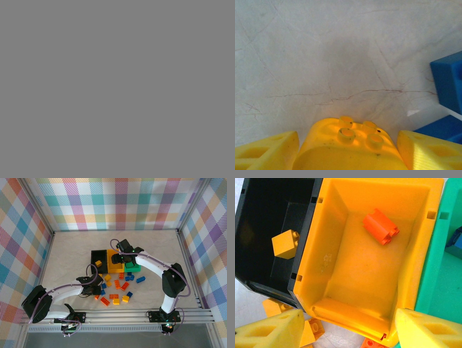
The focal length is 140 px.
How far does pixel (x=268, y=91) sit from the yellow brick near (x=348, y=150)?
Approx. 66 mm.

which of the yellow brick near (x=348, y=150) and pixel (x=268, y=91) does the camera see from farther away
Pixel (x=268, y=91).

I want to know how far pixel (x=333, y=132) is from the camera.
Approx. 80 mm.

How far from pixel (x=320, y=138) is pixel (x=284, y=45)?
Approx. 61 mm.

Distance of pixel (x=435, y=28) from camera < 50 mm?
No.

